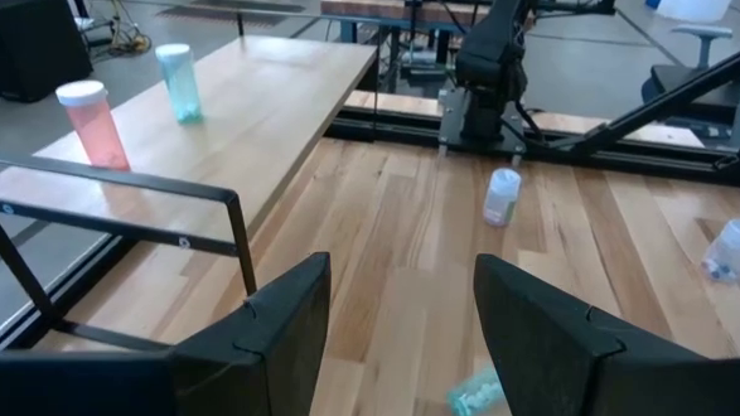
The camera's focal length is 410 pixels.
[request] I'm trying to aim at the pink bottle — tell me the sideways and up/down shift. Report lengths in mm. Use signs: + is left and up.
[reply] [+191, +33]
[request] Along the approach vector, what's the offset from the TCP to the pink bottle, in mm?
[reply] 162
